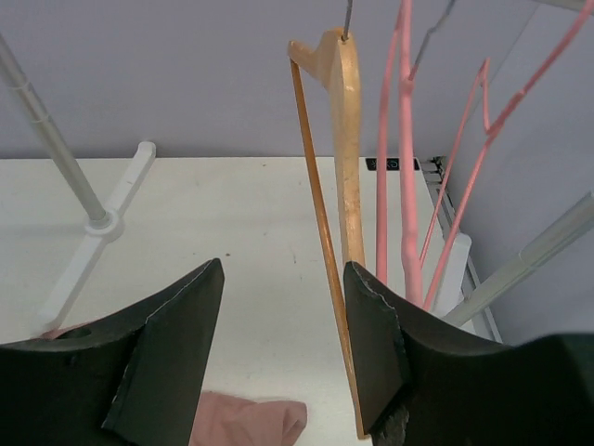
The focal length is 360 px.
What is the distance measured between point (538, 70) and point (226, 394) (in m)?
0.641

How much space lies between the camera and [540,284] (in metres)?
0.530

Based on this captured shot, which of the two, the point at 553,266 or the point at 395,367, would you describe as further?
the point at 553,266

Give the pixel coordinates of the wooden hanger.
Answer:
(345,139)

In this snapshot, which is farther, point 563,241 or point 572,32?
point 572,32

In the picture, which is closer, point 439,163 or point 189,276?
point 189,276

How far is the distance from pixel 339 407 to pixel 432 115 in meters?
0.532

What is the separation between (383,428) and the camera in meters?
0.085

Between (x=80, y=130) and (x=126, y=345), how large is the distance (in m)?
0.719

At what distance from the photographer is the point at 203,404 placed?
0.474m

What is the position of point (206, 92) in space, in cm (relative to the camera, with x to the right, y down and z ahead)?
(-15.3, -22.9, 61.0)

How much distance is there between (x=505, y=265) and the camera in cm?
37.6

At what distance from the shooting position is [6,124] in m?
0.630

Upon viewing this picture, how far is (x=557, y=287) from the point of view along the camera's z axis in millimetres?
501

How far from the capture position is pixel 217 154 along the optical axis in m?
0.732

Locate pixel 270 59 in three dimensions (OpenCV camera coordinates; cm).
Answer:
(-4.2, -26.5, 56.9)

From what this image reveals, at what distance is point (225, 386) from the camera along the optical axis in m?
0.504

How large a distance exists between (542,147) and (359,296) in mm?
545
